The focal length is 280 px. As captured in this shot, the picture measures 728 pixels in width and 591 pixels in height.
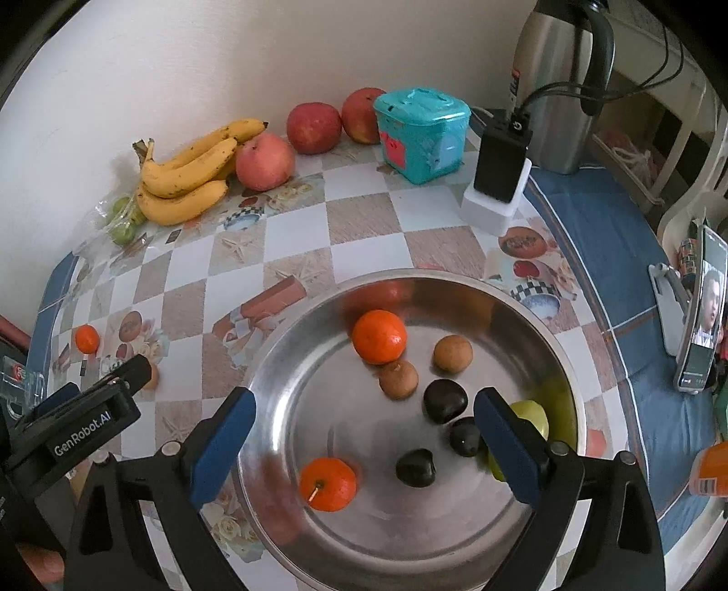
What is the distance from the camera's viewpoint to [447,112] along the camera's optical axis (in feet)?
0.656

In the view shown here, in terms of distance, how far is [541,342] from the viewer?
0.525 feet

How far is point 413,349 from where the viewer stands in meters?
0.201

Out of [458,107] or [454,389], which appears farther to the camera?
[458,107]

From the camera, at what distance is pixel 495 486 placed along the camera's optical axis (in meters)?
0.151

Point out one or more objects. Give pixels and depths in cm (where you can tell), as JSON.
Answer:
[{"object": "steel flask", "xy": [557, 129], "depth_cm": 22.9}, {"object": "steel bowl", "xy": [291, 387], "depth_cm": 19.5}, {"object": "stand", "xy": [668, 320]}, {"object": "green apple", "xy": [533, 416]}]

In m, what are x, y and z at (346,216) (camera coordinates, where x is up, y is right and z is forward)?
(0.095, -0.016, 0.264)

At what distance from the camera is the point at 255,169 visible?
0.267m

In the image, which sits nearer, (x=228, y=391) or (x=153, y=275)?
(x=228, y=391)

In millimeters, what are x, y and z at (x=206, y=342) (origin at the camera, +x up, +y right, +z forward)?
(-28, -144, 229)

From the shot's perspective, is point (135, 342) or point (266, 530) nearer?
point (266, 530)

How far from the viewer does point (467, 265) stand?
22.6 cm

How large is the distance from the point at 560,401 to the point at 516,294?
0.318ft

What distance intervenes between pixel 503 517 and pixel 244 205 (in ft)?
1.306

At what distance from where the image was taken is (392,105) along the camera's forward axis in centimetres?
21.1

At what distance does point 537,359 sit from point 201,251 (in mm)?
341

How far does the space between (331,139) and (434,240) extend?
0.201 m

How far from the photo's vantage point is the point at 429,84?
31.7 cm
